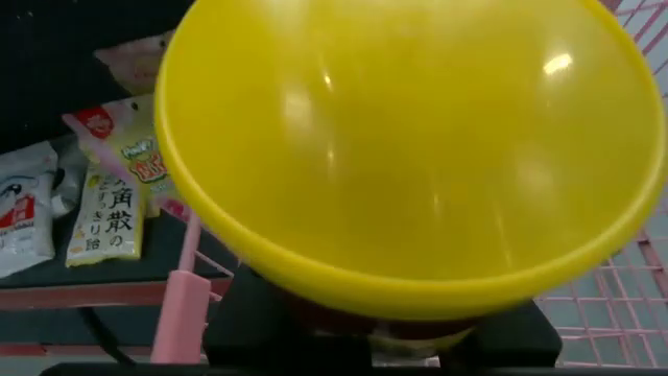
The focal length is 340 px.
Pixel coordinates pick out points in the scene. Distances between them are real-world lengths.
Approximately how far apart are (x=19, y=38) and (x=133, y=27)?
180mm

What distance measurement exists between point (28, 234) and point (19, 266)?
2.02 inches

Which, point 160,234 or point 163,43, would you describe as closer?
point 163,43

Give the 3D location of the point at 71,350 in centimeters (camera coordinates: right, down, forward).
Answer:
(-71.1, 44.3, 93.4)

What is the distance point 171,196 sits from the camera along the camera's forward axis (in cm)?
42.1

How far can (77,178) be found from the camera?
59.9 cm

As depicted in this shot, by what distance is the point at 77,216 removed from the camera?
56.7 cm

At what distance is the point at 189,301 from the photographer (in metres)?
0.204

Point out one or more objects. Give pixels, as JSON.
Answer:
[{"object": "yellow lid", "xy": [419, 146]}]

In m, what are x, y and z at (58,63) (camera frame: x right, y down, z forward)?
(-0.407, -0.186, 0.510)

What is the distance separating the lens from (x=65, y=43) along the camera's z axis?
478 mm

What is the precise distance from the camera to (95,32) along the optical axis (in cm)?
45.4

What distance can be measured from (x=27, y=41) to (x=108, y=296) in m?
0.377

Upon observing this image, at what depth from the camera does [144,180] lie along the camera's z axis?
15.93 inches

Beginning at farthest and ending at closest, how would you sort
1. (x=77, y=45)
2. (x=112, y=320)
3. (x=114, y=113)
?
1. (x=112, y=320)
2. (x=77, y=45)
3. (x=114, y=113)

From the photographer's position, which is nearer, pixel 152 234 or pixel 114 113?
pixel 114 113

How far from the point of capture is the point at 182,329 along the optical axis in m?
0.195

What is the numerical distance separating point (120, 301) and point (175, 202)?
0.207 meters
